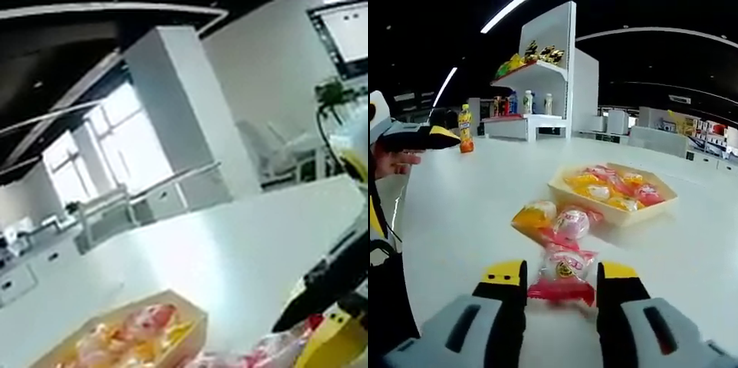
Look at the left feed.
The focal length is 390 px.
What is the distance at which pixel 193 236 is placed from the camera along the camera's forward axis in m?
0.80

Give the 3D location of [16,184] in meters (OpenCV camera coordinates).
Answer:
(-2.912, -0.109, 6.253)

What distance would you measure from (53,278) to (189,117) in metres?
3.34

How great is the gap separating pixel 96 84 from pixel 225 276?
5573mm

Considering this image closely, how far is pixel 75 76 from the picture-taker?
494.6 centimetres

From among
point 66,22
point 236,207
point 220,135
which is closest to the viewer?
point 236,207

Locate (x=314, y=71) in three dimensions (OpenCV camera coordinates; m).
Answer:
(1.570, -1.466, 4.471)

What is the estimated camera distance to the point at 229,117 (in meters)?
4.56

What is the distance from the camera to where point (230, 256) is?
557 millimetres

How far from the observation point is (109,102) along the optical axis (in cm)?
572.7

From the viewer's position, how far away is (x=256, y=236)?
59.8 centimetres

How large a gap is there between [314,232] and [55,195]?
6043mm

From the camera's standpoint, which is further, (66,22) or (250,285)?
(66,22)

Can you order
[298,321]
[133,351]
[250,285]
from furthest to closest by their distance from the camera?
[250,285] → [133,351] → [298,321]

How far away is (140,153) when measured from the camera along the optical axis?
18.139 feet

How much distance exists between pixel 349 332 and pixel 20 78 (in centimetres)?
463.9

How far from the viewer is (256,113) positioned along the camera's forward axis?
506.0 cm

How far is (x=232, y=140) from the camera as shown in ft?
14.63

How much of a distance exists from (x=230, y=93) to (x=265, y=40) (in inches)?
35.09

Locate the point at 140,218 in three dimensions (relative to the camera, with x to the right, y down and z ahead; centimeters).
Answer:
(-36.0, 27.7, 314.1)

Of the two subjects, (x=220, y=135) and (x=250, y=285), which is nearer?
(x=250, y=285)

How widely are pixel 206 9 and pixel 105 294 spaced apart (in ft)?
15.04

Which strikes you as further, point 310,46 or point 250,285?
point 310,46
